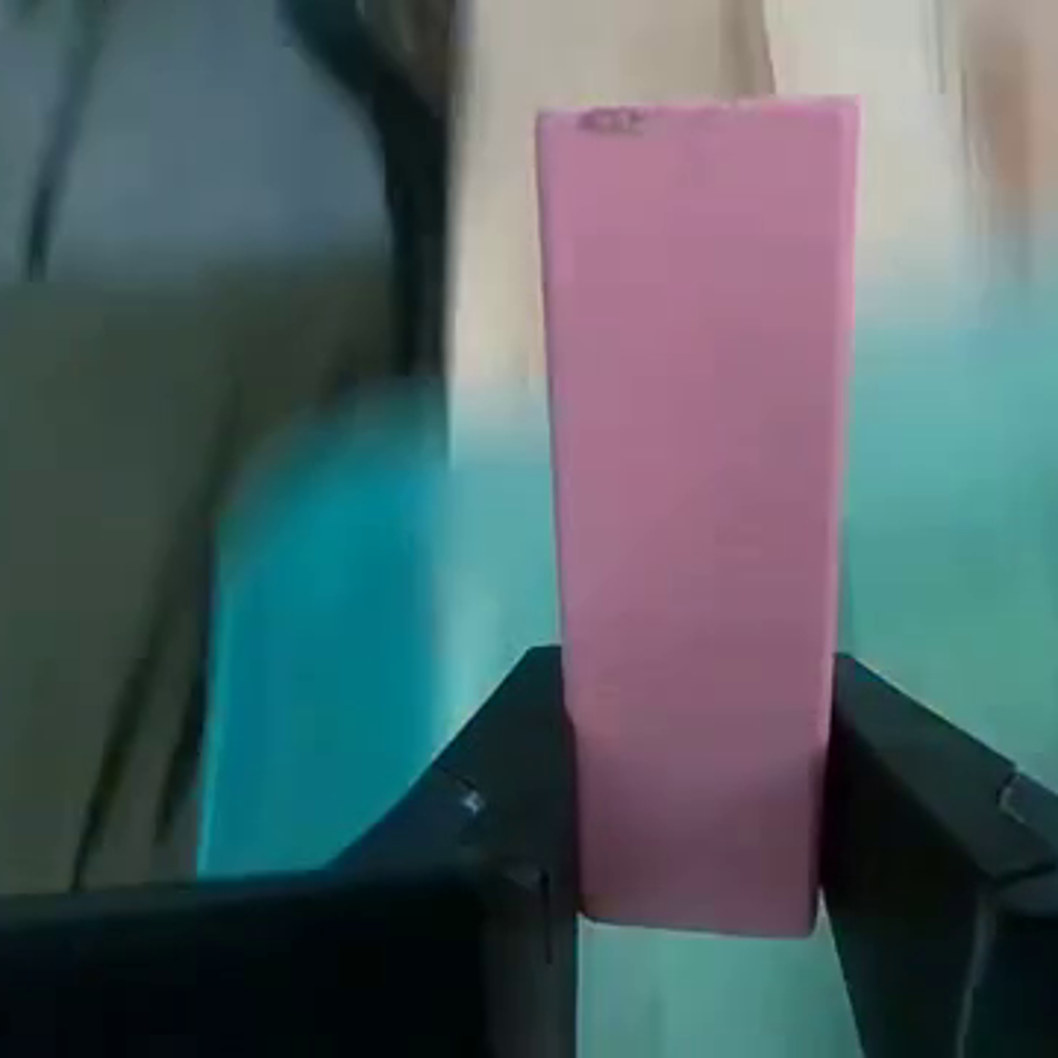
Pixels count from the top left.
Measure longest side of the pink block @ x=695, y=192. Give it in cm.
7.2 centimeters
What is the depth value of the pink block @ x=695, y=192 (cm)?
7.1 centimeters
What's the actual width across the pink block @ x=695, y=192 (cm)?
2.3 centimeters
